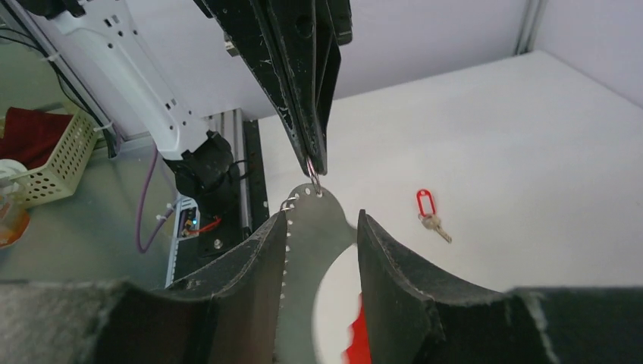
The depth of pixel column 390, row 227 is 49.8 centimetres.
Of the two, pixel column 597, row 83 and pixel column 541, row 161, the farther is pixel column 597, row 83.
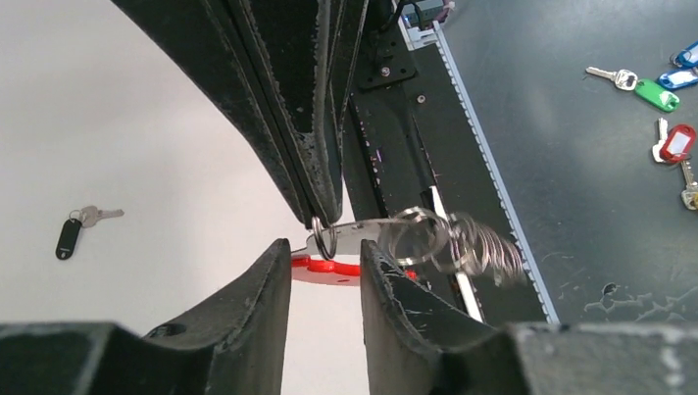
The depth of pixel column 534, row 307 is 41.7 centimetres.
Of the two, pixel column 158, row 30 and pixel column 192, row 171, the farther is pixel column 192, row 171.
